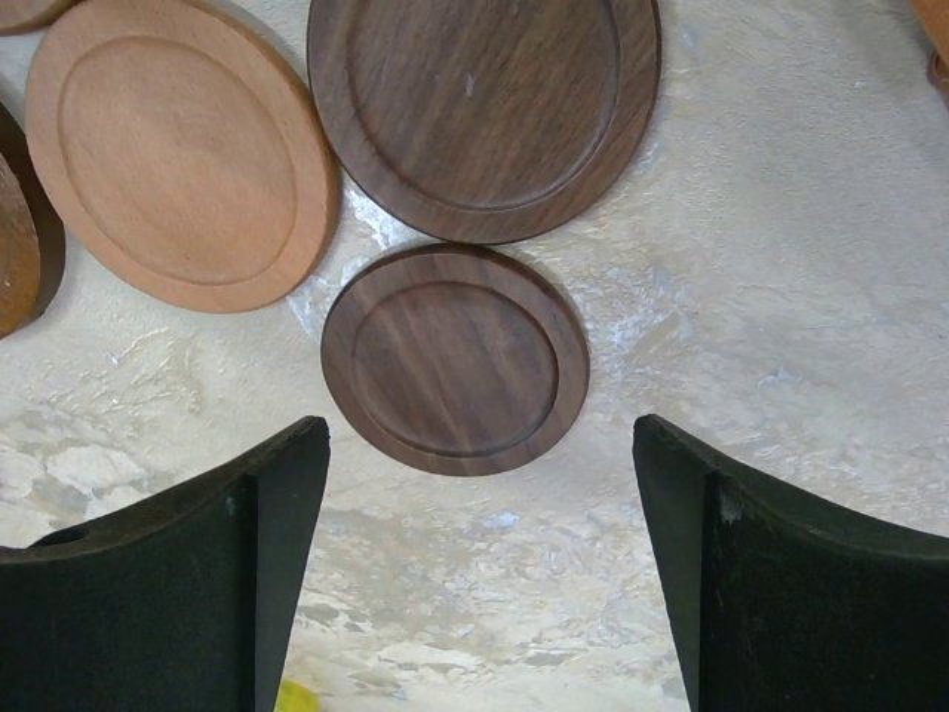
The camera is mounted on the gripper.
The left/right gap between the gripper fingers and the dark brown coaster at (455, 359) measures 0.8 cm left.
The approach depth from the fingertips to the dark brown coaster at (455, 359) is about 4.1 cm.
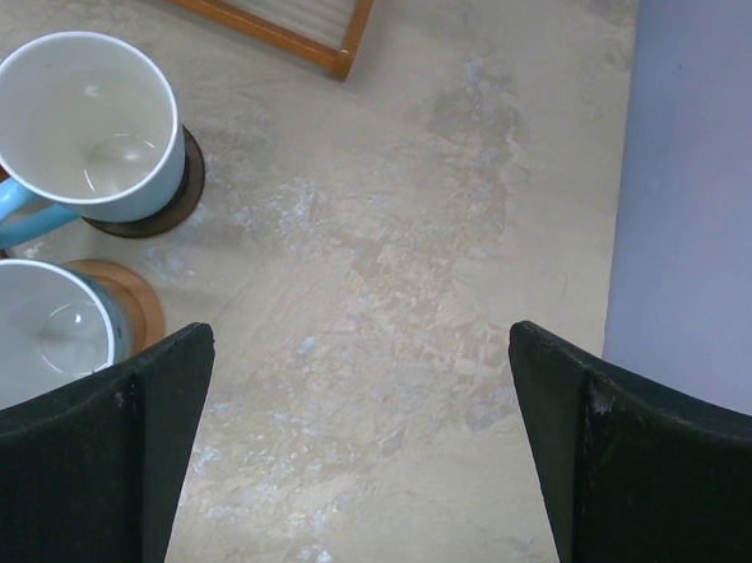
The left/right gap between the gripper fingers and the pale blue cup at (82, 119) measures 16.2 cm left.
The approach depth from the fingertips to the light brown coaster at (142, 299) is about 11.3 cm.
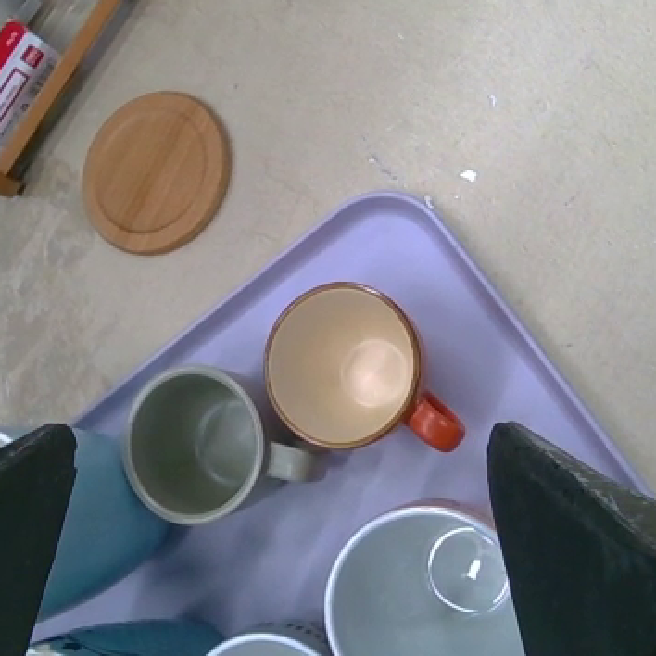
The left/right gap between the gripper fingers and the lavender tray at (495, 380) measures 8.5 cm right.
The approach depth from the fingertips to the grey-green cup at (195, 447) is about 10.7 cm.
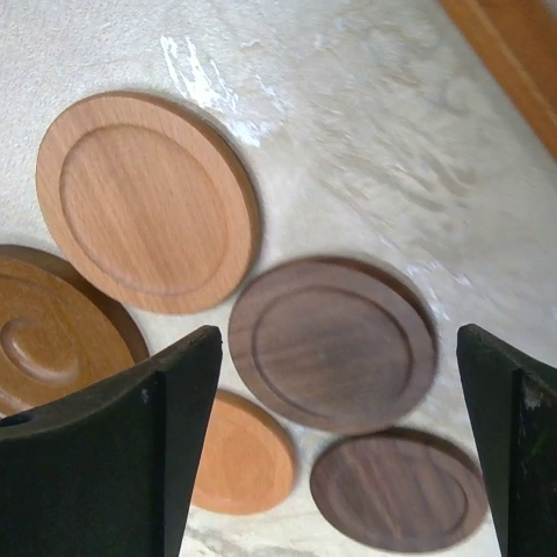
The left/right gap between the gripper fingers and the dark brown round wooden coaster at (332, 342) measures 0.3 cm left.
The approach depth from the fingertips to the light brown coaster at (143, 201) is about 5.2 cm.
